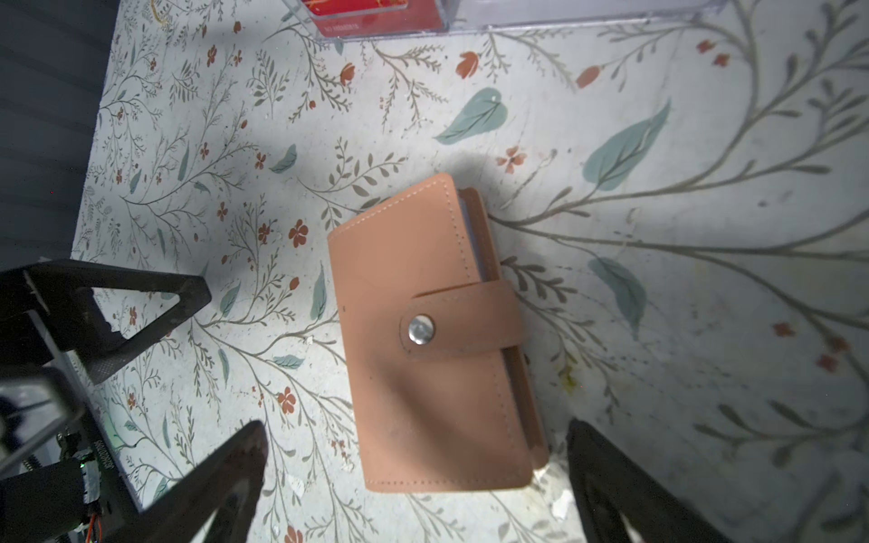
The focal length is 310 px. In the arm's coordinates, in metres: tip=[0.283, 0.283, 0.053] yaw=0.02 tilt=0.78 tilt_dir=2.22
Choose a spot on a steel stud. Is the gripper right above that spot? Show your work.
Steel stud: at (421, 329)
Where the gripper would land: (437, 422)
Gap right in the image: about -0.003 m
Gap up in the image: about 0.030 m
Image right, in the arm's axes = (cos(yaw), sin(yaw)) = (cos(0.02), sin(0.02)) = (1.000, 0.020)
Image up, in the arm's axes = (-sin(yaw), cos(yaw)) = (-0.020, 1.000)
Move = gap right * image right + gap up * image up = -0.003 * (1.000, 0.020) + 0.030 * (-0.020, 1.000) = (-0.004, 0.030) m
New position = tip + move = (0.283, 0.283) + (-0.004, 0.030) = (0.279, 0.313) m
Distance to move = sqrt((-0.004)^2 + 0.030^2) = 0.030 m
Lined up (within 0.02 m)? 0.030 >= 0.02, so no
